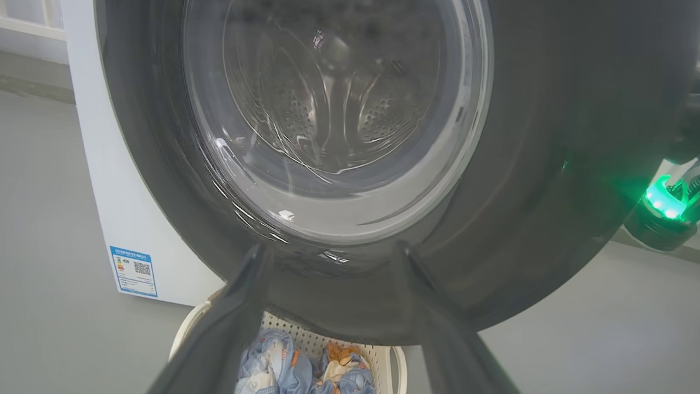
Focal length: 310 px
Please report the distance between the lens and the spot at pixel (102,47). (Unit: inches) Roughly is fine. ~12 in
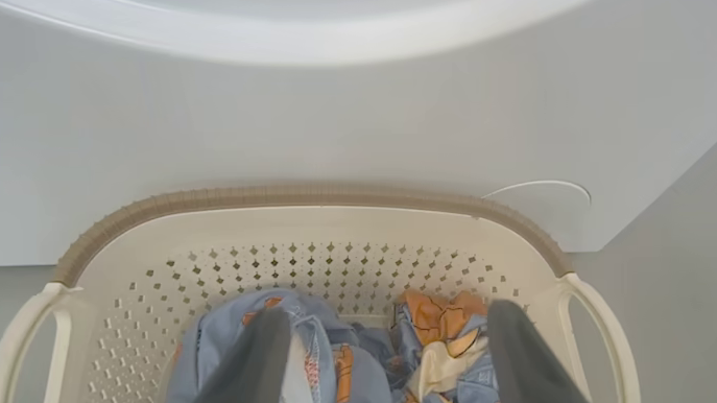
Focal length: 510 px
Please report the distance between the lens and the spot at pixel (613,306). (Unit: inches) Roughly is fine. ~18 in
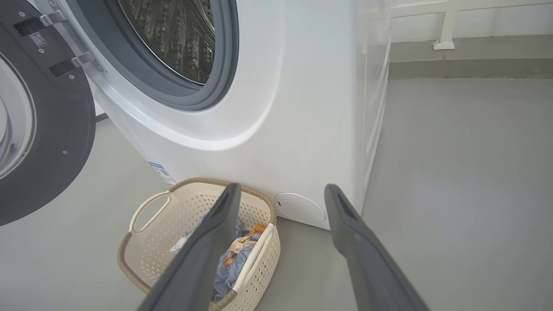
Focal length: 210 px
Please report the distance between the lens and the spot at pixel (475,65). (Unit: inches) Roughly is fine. ~30 in
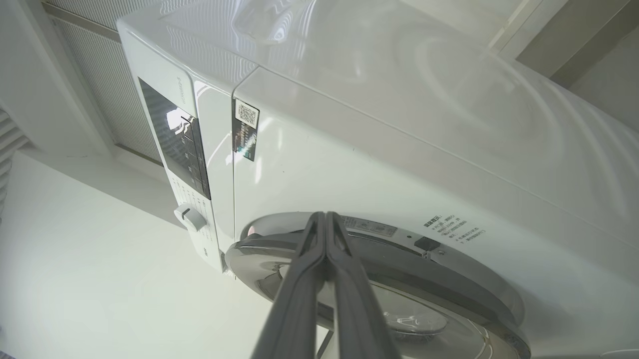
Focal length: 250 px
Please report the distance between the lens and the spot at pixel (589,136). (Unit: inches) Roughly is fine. ~10 in
